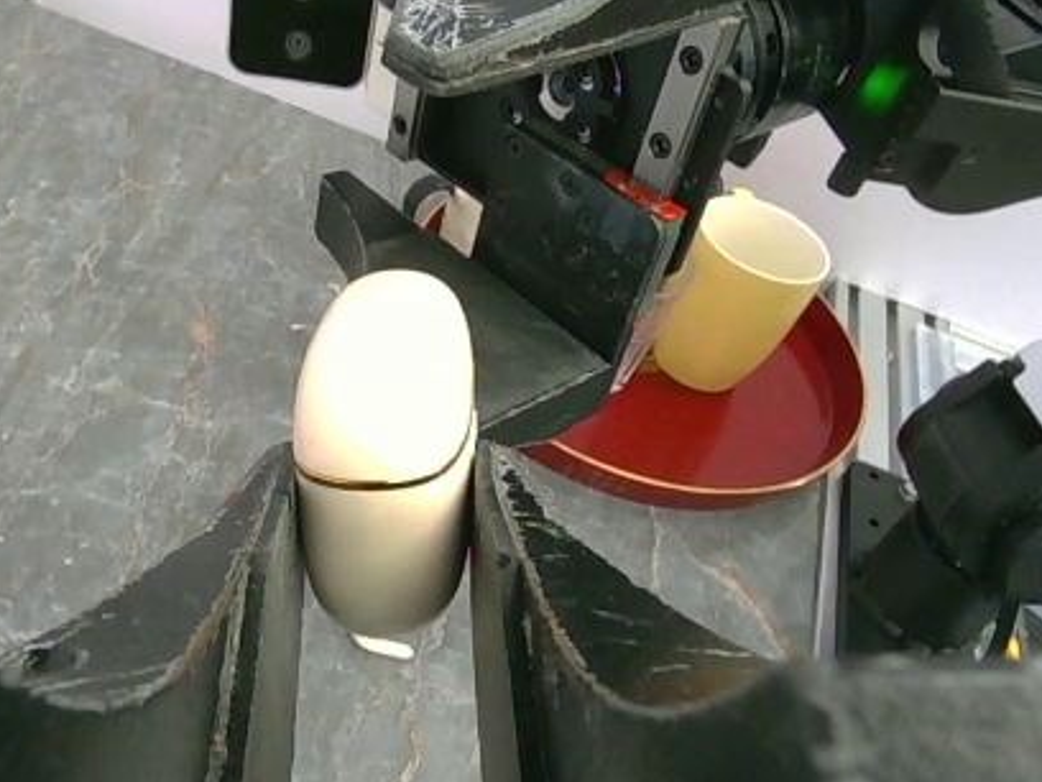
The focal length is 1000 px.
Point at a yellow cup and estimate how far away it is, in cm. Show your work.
Position in the image: (759, 264)
Endpoints: (697, 390), (782, 209)
Apparent span = sqrt((782 - 697)**2 + (390 - 209)**2) = 200 px
Actual span ~ 12.0 cm
Distance from the camera = focal length * actual span / apparent span = 1000 * 12.0 / 200 = 60.0 cm
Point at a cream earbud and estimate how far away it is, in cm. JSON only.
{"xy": [384, 425], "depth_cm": 11.9}
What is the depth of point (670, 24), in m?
0.174
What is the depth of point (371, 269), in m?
0.244
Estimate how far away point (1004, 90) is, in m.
0.259
